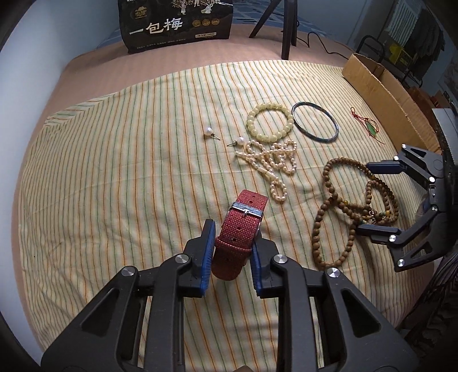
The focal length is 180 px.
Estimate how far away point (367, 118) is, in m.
0.213
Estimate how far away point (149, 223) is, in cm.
13.8
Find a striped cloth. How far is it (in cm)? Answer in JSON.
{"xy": [123, 176], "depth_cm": 15.1}
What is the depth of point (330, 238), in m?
0.142
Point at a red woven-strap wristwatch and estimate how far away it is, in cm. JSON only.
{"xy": [244, 217], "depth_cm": 10.2}
